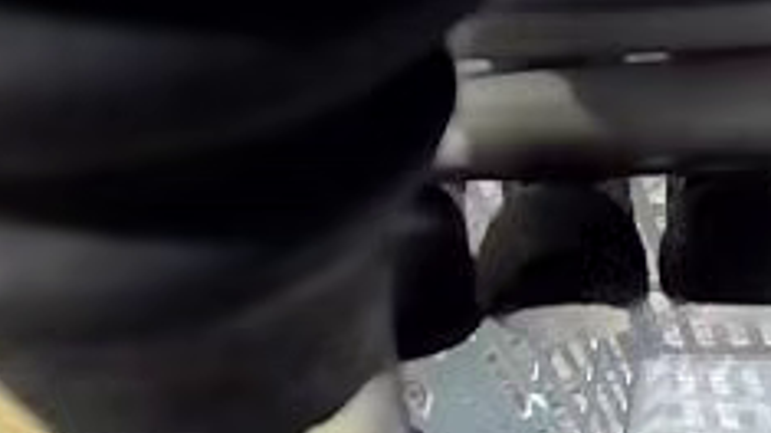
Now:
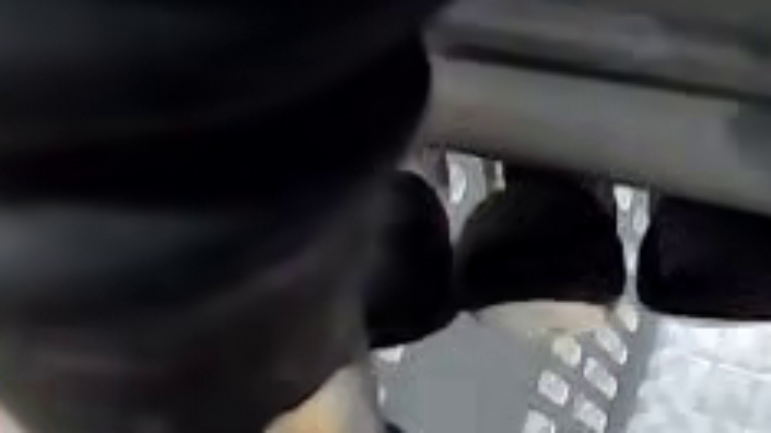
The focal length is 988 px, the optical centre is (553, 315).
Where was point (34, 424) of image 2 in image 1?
on the gripper
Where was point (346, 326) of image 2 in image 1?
on the gripper
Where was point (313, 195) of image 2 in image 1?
on the gripper
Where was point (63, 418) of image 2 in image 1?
on the gripper
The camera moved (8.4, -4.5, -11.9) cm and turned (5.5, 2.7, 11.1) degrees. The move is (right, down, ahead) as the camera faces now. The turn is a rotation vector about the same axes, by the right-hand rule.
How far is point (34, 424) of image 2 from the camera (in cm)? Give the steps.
Same point in image 1: it moves with the camera, so can't triangulate
Depth by eye ≈ 7.1 cm
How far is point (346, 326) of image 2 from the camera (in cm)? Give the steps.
Same point in image 1: it moves with the camera, so can't triangulate
Depth by eye ≈ 7.3 cm
